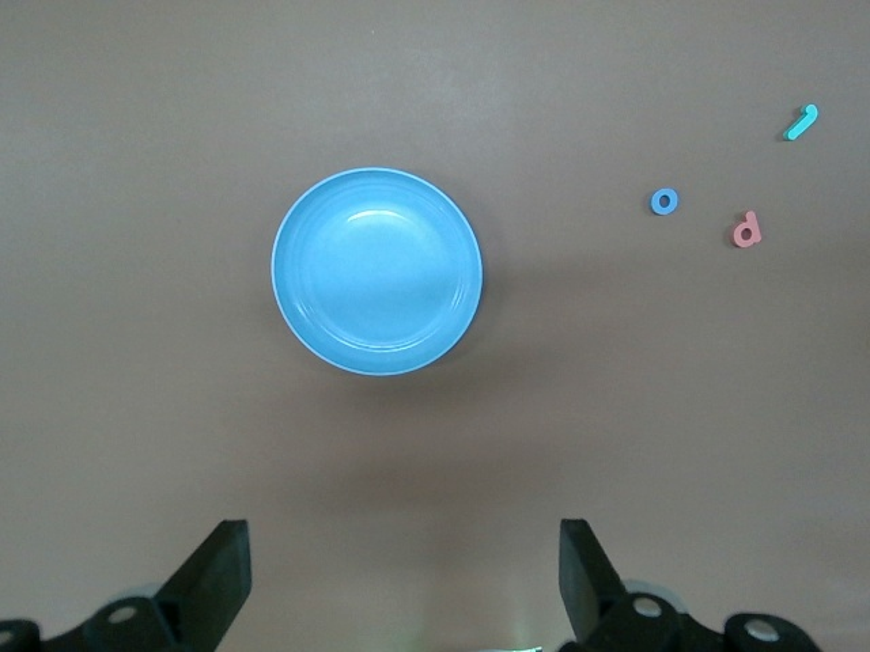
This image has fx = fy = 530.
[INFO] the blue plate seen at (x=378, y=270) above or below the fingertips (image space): Above
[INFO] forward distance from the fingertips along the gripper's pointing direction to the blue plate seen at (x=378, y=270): 35.8 cm
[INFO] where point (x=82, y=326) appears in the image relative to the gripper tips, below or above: Above
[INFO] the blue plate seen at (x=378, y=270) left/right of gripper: Left
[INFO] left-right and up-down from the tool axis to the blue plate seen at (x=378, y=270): Left by 4.9 cm and up by 9.0 cm
